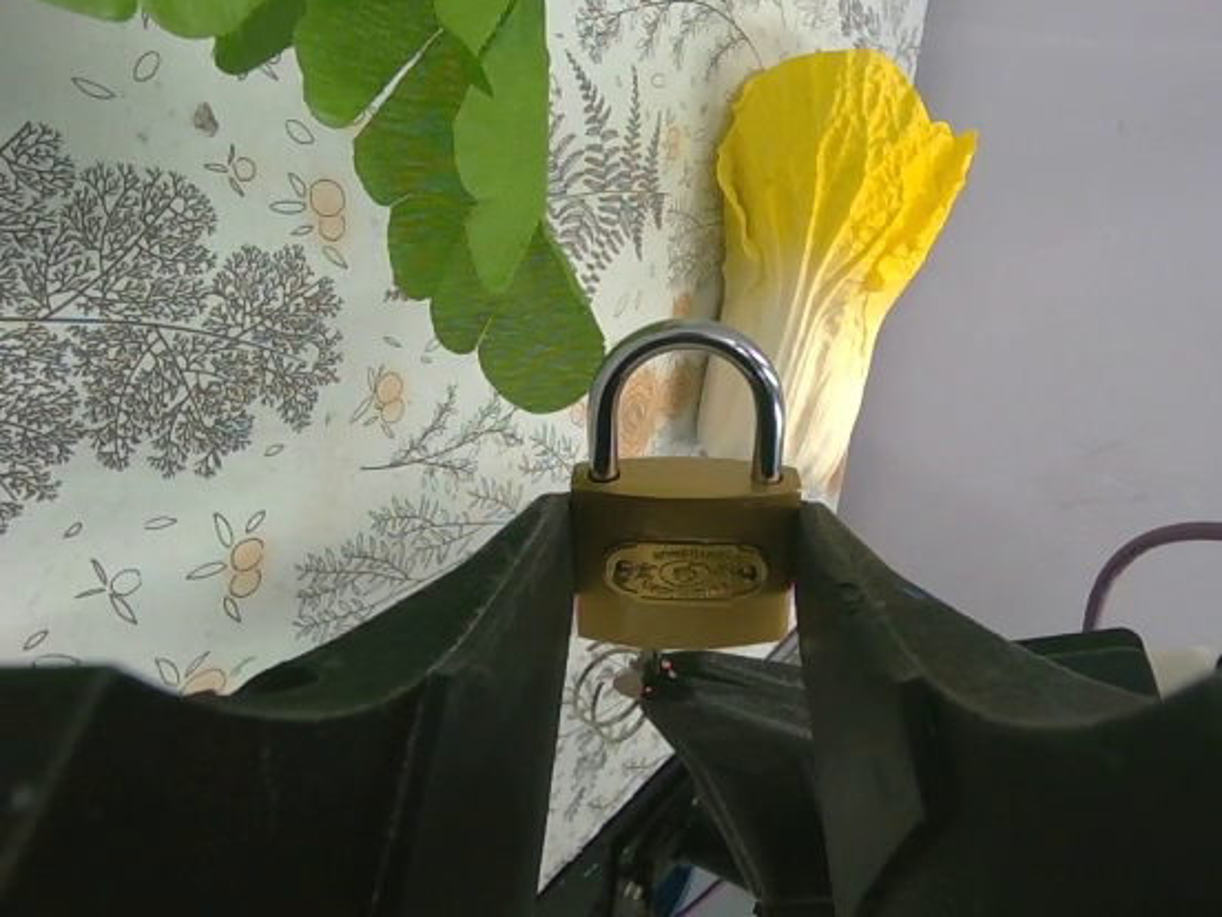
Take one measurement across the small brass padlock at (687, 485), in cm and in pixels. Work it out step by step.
Real span ~ 3.6 cm
Edges: (572, 485), (800, 485)
Span in the image = 800 - 572 = 228 px
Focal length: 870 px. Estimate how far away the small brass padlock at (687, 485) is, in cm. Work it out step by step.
Depth = focal length * real span / span in the image = 870 * 3.6 / 228 = 13.7 cm
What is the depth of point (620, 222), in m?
0.35
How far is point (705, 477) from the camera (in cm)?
13.8
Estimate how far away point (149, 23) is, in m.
0.18
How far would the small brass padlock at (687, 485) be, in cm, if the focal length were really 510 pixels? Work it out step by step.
Depth = focal length * real span / span in the image = 510 * 3.6 / 228 = 8.1 cm
